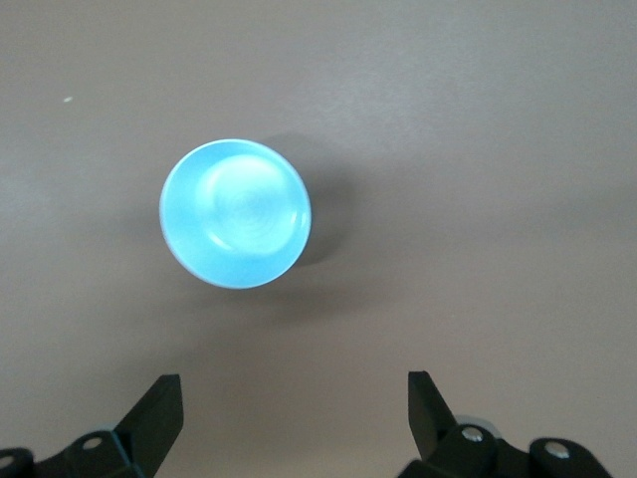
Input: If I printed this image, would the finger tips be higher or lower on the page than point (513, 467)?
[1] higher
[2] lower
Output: 1
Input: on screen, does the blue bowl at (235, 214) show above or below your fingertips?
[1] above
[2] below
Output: 1
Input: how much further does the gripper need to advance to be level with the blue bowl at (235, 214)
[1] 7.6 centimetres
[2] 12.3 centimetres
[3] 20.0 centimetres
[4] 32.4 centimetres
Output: 3
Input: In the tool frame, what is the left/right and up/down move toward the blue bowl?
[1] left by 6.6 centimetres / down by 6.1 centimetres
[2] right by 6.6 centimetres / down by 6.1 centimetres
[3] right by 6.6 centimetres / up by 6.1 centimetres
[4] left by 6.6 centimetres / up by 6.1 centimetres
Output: 4
